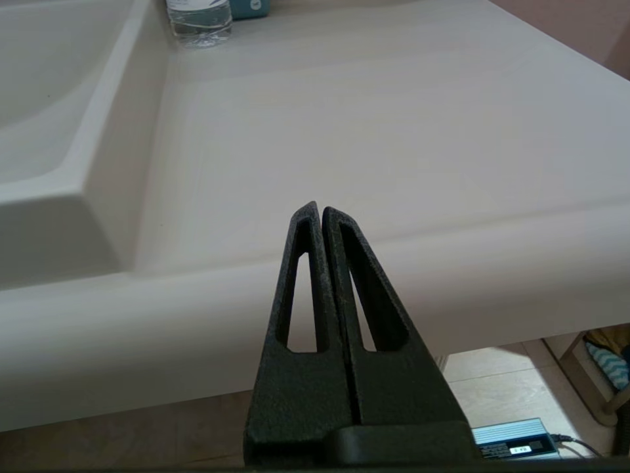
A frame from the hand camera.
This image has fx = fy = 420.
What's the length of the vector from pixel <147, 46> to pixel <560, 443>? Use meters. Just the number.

1.051

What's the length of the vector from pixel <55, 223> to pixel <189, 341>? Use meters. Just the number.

0.083

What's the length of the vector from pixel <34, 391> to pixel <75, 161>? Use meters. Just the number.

0.112

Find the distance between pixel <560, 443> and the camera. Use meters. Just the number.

0.908

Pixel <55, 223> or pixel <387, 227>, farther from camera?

pixel <387, 227>

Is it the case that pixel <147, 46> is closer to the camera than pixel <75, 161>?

No

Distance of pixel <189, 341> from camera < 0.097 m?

No

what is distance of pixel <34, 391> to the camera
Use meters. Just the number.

0.193

